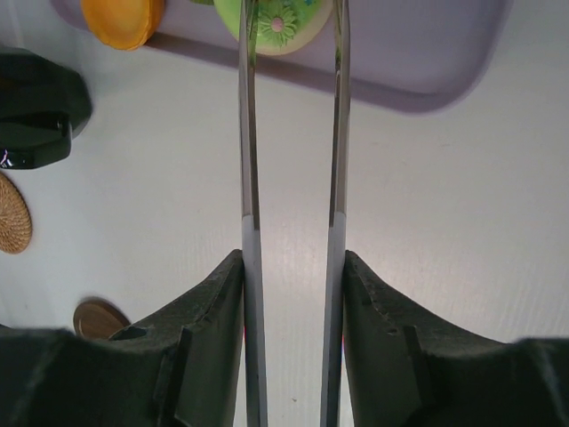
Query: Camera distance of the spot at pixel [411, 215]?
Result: 9 in
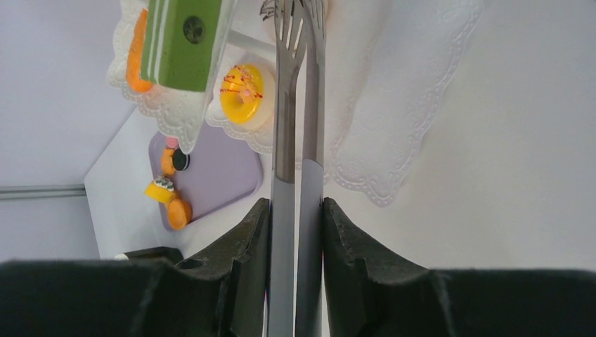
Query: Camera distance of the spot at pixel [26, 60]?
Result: 21 in
